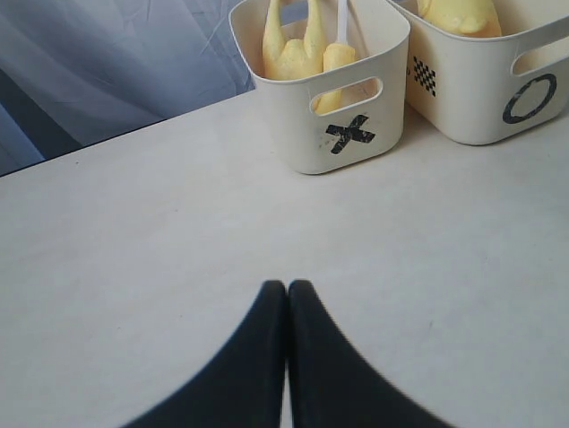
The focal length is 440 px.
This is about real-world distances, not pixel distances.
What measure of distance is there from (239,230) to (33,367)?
24.4cm

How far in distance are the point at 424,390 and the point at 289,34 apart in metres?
0.472

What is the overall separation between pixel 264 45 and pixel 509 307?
0.423 meters

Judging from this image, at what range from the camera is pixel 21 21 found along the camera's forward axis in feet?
2.439

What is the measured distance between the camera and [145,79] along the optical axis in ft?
2.757

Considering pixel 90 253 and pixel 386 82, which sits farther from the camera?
pixel 90 253

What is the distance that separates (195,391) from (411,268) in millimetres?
388

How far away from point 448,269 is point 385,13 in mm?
300

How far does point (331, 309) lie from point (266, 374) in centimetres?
35.5

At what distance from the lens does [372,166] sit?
0.535 metres

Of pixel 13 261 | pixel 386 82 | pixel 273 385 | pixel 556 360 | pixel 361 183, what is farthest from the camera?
pixel 13 261

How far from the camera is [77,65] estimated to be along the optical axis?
0.819m

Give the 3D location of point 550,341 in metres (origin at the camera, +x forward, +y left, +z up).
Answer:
(0.362, -0.213, -0.102)

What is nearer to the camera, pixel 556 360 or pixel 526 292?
pixel 556 360

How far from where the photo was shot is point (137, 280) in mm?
491

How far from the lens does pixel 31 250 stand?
55.9 centimetres

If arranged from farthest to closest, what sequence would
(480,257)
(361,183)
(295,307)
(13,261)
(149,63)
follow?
(149,63) > (13,261) > (361,183) > (480,257) > (295,307)

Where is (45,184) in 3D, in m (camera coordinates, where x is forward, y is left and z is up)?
(0.649, 0.350, 0.044)

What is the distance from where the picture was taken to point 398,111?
0.503 meters

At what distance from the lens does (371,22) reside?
1.795 feet

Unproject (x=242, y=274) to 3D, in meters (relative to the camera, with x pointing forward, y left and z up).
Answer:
(0.468, 0.044, -0.063)

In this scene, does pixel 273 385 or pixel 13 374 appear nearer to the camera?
pixel 273 385

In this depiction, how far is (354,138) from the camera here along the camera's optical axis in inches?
19.74
